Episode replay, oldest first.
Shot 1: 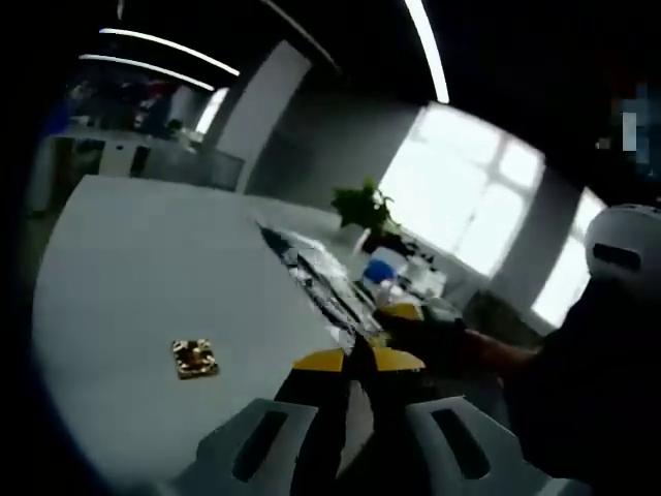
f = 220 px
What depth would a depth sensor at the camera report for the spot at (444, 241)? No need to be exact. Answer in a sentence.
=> The depth of the spot at (444, 241) is 2.3m.
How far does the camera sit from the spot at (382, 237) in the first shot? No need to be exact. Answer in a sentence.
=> The spot at (382, 237) in the first shot sits 1.3m from the camera.
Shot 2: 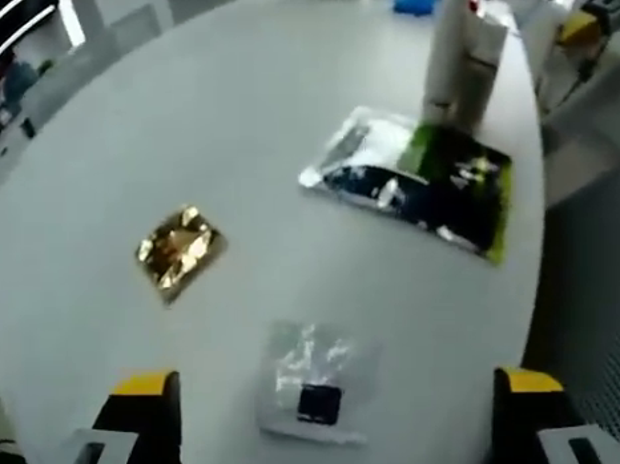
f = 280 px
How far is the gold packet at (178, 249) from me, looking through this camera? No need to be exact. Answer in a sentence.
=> The gold packet at (178, 249) sits 0.2m from the camera.
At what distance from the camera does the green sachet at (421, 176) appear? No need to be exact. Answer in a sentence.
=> By my estimate, the green sachet at (421, 176) is 0.2m from the camera.
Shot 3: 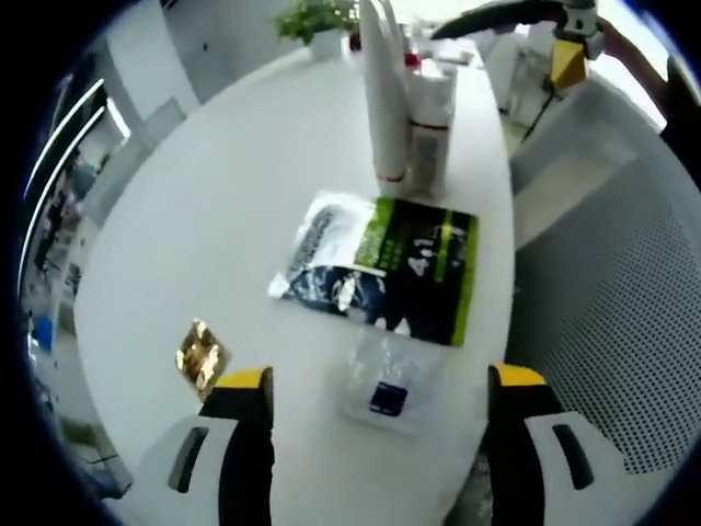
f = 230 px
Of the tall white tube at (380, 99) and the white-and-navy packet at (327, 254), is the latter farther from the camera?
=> yes
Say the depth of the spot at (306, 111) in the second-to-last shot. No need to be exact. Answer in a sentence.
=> In camera coordinates, the spot at (306, 111) in the second-to-last shot has a depth of 0.3m.
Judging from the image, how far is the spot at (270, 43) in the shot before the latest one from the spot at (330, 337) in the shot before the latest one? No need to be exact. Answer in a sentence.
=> Taking depth into account, the spot at (270, 43) in the shot before the latest one and the spot at (330, 337) in the shot before the latest one are 0.5m apart.
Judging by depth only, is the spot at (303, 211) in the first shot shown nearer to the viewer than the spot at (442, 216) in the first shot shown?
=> yes
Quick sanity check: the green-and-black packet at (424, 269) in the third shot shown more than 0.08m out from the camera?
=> yes
